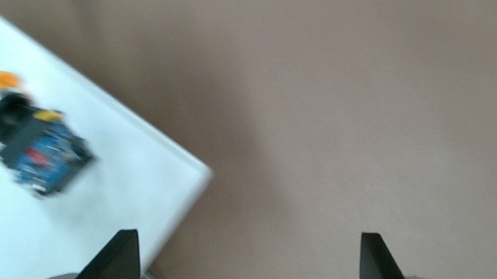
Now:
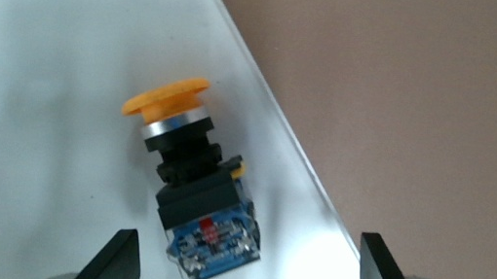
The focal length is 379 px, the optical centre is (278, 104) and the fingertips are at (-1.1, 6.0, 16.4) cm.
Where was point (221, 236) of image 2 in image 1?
[46, 157]
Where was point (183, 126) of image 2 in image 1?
out of view
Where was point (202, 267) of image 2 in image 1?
[45, 183]
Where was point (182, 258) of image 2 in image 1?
[30, 183]
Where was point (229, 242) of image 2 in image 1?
[53, 158]
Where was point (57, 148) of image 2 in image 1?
out of view
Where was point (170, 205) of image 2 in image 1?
[4, 153]
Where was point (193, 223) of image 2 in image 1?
[23, 156]
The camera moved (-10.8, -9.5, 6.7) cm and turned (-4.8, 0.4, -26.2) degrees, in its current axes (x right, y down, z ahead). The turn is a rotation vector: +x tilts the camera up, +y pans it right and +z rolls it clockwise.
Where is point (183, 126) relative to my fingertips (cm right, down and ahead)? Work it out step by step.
Match in image 1: out of view, so can't triangulate
Depth by eye: about 15.0 cm
Right of the camera = (x - centre x) * depth / focal length = (183 - 278) * 15.0 / 379 = -3.8 cm
Down from the camera = (y - centre y) * depth / focal length = (126 - 104) * 15.0 / 379 = 0.9 cm
Offset = (right, down, depth) - fingertips = (-3.8, 0.9, 15.0) - (-1.1, 6.0, 16.4) = (-2.7, -5.1, -1.4) cm
Between the fingers? no
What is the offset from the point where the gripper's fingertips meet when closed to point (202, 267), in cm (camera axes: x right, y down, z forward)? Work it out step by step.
Match in image 1: (45, 183)
Lens distortion: small
Corrected for the turn = (45, 183) rotated by (4.8, -0.4, 26.2) degrees = (38, 41)
Parallax in y = 41 - 267 = -226 px
Pixels from centre = 41 - 104 = -63 px
Depth = (focal length * move down - pixels from centre * move ahead) / parallax = (379 * (-9.5) - (-63) * 6.7) / (-226) = (-3600.5 - (-422.1)) / (-226) = -3178.4 / (-226) = 14.1 cm
Right of the camera = (x - centre x) * depth / focal length = (202 - 278) * 14.1 / 379 = -2.8 cm
Down from the camera = (y - centre y) * depth / focal length = (267 - 104) * 14.1 / 379 = 6.1 cm
Offset = (right, down, depth) - fingertips = (-2.8, 6.1, 14.1) - (-1.1, 6.0, 16.4) = (-1.7, 0.1, -2.3) cm
Between the fingers? yes
